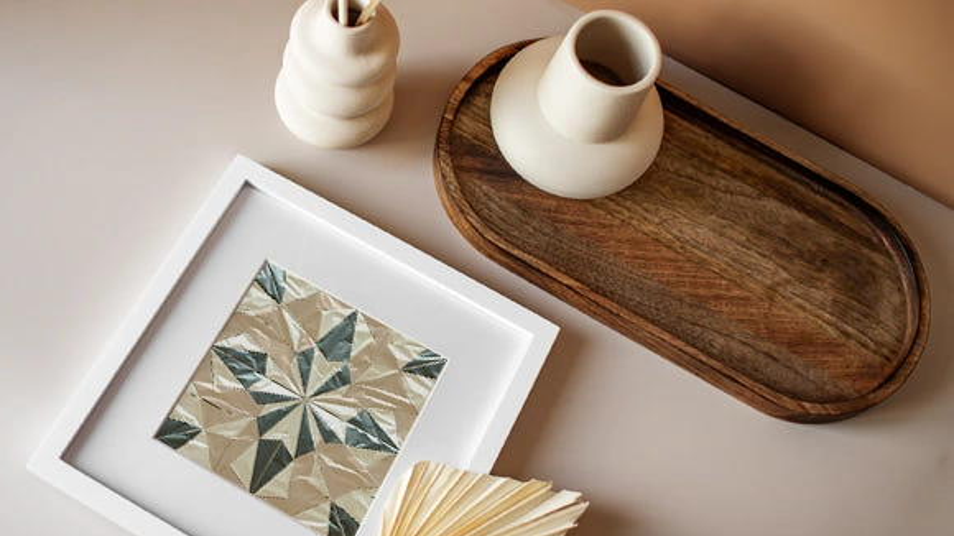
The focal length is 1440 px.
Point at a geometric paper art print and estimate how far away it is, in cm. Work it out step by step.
Location: (303, 403)
Edges: (188, 383), (412, 423)
Size in pixels = sqrt((412 - 188)^2 + (423 - 383)^2) = 228 px
Real size ≈ 14.2 cm
Distance from the camera = focal length * real size / size in pixels = 1440 * 14.2 / 228 = 89.7 cm
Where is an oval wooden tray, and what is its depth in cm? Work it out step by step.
Location: (706, 255)
Edges: (435, 147), (923, 344)
Size in pixels = sqrt((923 - 435)^2 + (344 - 147)^2) = 526 px
Real size ≈ 34.3 cm
Distance from the camera = focal length * real size / size in pixels = 1440 * 34.3 / 526 = 93.9 cm
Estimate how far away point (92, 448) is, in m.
0.881
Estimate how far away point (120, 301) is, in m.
0.925
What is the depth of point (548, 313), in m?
0.940
